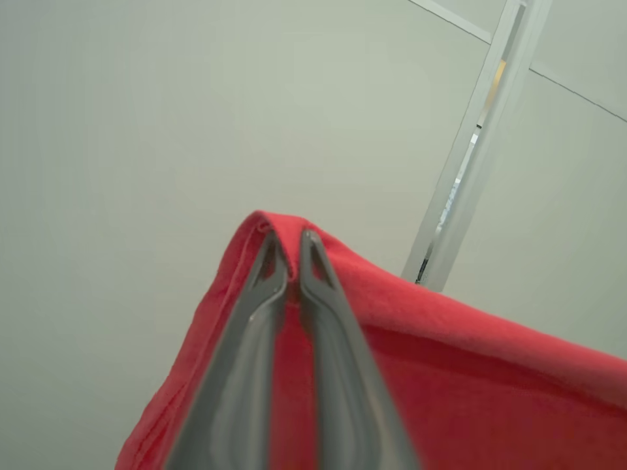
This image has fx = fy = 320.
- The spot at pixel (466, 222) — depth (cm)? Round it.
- around 62 centimetres
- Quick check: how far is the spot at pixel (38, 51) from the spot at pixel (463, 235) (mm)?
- around 769 millimetres
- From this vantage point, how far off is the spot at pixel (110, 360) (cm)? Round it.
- around 48 centimetres
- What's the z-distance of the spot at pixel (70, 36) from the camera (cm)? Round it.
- around 42 centimetres
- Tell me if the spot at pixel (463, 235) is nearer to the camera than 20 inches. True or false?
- false
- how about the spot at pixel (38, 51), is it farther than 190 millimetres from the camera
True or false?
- true
